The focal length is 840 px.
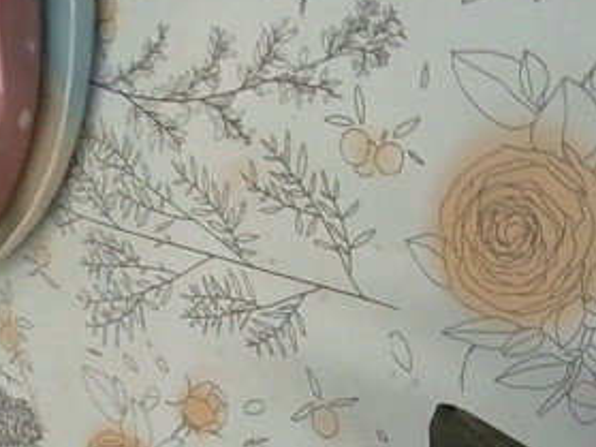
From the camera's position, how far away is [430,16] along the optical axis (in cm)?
21.1

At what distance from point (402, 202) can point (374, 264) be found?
0.059ft

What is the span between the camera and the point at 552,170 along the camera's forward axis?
0.196m

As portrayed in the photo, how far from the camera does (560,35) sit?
0.635ft

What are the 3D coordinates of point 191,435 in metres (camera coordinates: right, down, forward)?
(-0.035, 0.069, 0.268)

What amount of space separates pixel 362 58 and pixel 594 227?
0.072 m

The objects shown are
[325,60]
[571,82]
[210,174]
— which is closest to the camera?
[571,82]

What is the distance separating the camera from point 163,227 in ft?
0.881

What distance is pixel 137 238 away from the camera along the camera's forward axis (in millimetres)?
276

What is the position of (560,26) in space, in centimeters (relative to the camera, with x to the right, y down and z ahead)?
(5.6, -4.2, 19.3)

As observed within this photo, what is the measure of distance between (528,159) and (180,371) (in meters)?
0.130

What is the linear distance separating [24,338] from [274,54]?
157 mm

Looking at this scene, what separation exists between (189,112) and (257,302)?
0.061 meters

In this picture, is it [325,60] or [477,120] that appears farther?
[325,60]

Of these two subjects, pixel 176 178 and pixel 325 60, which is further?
pixel 176 178

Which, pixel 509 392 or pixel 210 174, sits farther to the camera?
pixel 210 174

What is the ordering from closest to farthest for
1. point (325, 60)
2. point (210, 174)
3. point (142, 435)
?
point (325, 60), point (210, 174), point (142, 435)

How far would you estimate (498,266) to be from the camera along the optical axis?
20.5cm

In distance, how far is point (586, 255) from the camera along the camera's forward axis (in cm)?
19.3

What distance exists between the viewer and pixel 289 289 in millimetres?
241

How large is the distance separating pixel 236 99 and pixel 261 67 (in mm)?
12

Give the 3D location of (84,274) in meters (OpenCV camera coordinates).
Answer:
(-0.076, 0.018, 0.293)

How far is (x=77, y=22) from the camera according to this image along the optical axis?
0.267 metres
